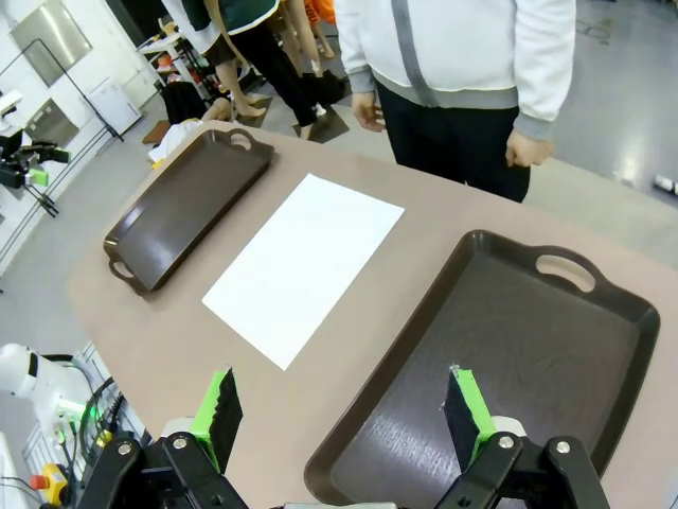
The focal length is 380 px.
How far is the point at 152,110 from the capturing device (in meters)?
3.383

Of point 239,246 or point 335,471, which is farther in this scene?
point 239,246

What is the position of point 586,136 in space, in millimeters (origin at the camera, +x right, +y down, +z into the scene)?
(1277, -677, 1625)

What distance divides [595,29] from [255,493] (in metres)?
3.459

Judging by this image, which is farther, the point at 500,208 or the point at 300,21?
the point at 300,21

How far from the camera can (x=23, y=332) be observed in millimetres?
2169

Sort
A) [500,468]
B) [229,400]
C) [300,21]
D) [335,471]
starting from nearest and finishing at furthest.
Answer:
1. [500,468]
2. [229,400]
3. [335,471]
4. [300,21]

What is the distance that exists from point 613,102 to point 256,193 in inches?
85.75

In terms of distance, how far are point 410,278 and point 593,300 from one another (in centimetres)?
24.8

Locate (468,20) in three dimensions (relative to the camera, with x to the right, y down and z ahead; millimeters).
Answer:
(201, -388, 493)

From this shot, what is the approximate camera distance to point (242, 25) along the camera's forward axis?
5.059 ft

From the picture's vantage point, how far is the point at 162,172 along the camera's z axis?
0.833 metres

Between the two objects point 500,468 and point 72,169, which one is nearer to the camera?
point 500,468

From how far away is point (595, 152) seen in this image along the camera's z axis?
1559mm

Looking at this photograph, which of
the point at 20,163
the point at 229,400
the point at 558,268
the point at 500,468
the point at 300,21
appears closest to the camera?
the point at 500,468

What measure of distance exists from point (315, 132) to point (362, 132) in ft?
1.047

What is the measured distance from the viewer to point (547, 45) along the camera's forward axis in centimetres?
46.1

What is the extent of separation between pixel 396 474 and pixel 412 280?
9.90 inches

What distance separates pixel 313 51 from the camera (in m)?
2.174

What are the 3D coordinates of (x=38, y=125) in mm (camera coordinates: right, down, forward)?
(-3064, -1419, 2785)

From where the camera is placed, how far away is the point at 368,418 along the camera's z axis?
1.393ft

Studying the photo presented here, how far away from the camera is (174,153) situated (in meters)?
0.924

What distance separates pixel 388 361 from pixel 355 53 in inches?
26.00
